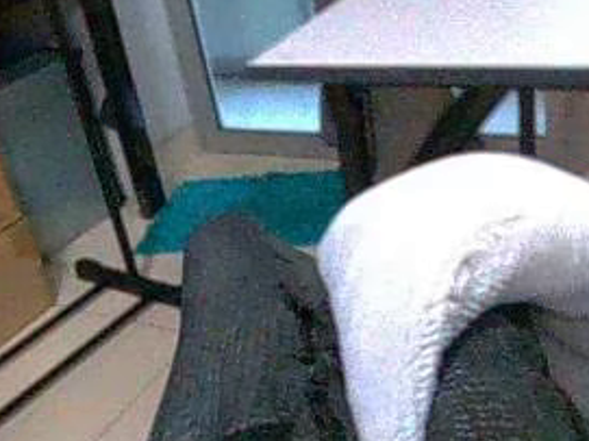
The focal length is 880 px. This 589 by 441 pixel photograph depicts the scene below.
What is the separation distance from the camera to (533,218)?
0.071m

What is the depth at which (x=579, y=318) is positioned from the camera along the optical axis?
0.271 feet

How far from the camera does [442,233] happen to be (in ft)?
0.235

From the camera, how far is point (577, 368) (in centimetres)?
8.9

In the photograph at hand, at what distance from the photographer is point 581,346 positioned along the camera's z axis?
8.7 centimetres

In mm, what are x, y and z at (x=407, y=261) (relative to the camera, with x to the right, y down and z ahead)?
(9, 3, 71)

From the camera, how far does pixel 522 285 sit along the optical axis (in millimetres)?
73

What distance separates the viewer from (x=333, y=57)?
76.8 cm

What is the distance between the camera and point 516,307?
0.265 feet

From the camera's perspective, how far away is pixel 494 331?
7.3 centimetres
